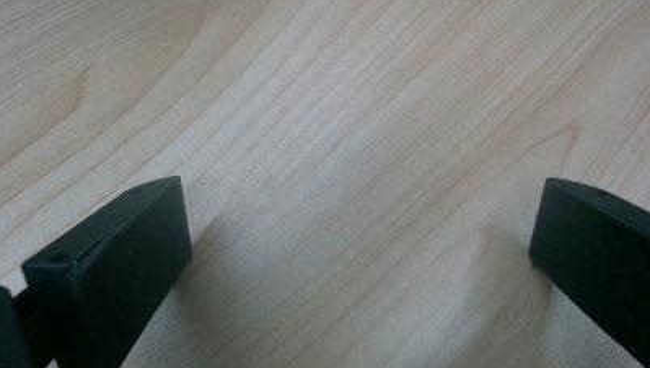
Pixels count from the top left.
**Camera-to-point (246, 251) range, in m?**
0.132 metres.

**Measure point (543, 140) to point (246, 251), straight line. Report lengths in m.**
0.131 metres.

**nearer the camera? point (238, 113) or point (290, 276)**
Point (290, 276).

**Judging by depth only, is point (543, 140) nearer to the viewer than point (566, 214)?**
No.

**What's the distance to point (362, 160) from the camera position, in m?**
0.147 metres.

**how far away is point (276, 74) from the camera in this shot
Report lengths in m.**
0.165 metres.

